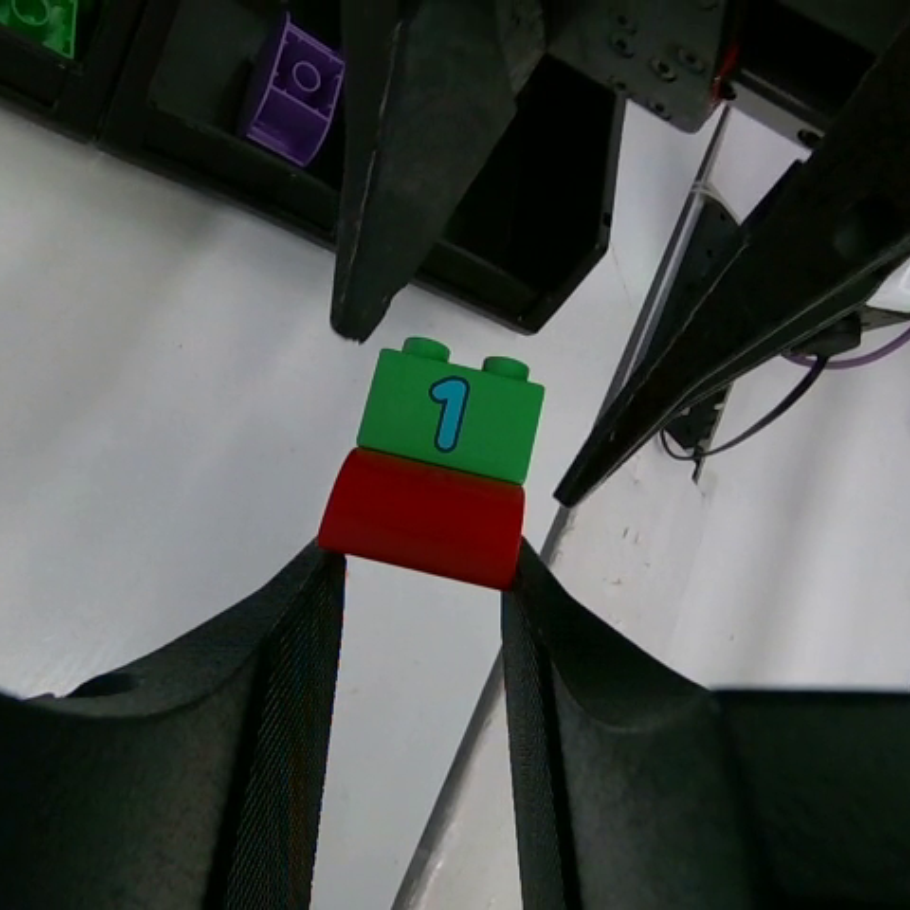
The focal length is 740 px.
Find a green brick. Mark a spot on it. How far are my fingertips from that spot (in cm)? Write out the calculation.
Where the fingertips would meet: at (423, 548), depth ≈ 14.9 cm
Green brick: at (419, 399), depth ≈ 13.5 cm
Ahead = object depth − fingertip depth = 13.5 − 14.9 = -1.4 cm
Right of the fingertips ≈ 0.0 cm
Down from the fingertips ≈ -2.9 cm
Distance = √(ahead² + right² + down²) = √((-1.4)² + 0.0² + (-2.9)²) = 3.2 cm
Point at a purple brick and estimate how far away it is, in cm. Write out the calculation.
Location: (296, 74)
Edge pixels: (254, 70), (334, 110)
Span in the image = √((334 − 254)² + (110 − 70)²) = 89 px
Physical span ≈ 4.0 cm
Depth = focal length × physical span ÷ span in the image = 740 × 4.0 ÷ 89 = 33.3 cm
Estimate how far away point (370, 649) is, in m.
0.381
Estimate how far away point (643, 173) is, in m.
0.548
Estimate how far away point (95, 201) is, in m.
0.318
